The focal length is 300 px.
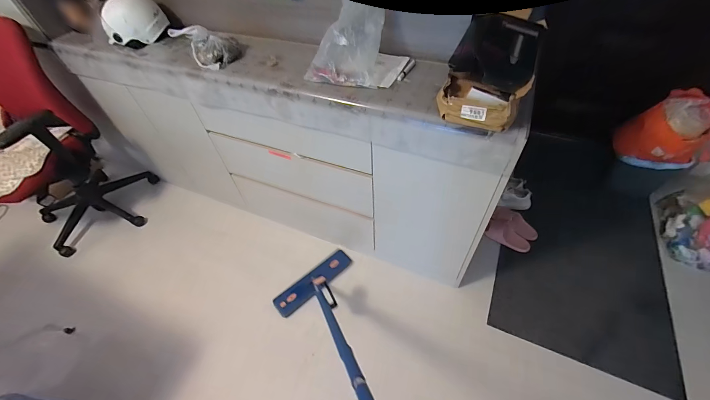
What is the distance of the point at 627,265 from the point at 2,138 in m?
2.73

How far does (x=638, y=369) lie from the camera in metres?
1.21

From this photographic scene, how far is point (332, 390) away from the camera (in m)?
1.25

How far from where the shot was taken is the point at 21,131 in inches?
49.09

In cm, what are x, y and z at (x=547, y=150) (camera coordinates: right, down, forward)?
(105.1, -27.3, 163.3)

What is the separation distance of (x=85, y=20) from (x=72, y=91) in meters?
0.47

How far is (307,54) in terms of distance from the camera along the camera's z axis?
1.12 m

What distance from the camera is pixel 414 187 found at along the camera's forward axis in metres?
1.49

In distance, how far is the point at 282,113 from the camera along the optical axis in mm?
1026

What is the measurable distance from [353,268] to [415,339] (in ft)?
1.43

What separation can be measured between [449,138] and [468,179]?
59.6 centimetres

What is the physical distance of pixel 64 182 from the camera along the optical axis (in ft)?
5.43

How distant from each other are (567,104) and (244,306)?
6.588ft

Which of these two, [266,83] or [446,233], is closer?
[266,83]

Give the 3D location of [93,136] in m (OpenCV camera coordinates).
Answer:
(-1.518, -0.370, 1.729)

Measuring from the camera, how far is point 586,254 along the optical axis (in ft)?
4.88

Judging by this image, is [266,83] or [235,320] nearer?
[266,83]

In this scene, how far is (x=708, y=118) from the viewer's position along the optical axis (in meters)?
1.25

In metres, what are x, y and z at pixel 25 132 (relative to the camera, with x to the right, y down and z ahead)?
(-1.402, -0.289, 1.270)

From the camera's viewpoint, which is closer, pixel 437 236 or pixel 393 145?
pixel 393 145

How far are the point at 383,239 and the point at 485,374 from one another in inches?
28.52
